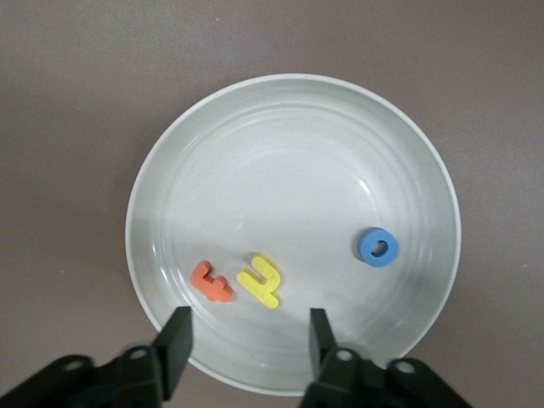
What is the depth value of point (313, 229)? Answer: 21.3 centimetres.
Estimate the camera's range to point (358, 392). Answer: Somewhere near 9.8 centimetres.
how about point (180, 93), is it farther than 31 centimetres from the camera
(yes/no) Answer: No
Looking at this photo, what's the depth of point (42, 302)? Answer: 23.2 centimetres.
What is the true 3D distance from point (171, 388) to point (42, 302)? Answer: 16.5 centimetres
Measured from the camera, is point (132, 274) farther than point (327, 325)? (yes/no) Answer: Yes
